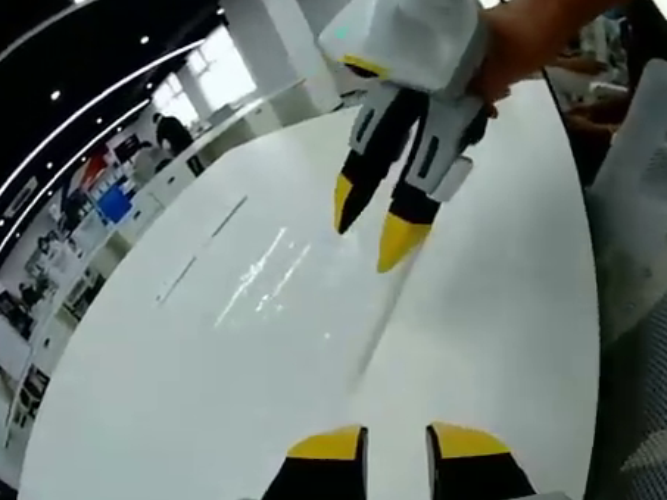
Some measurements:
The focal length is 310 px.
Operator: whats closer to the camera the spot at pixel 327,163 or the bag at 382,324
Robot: Pretty sure it's the bag at 382,324.
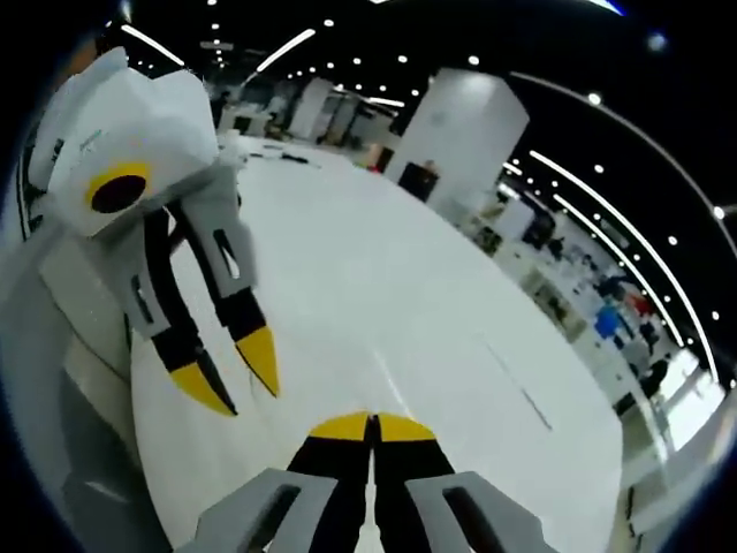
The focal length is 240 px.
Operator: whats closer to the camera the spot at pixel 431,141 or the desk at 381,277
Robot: Pretty sure it's the desk at 381,277.
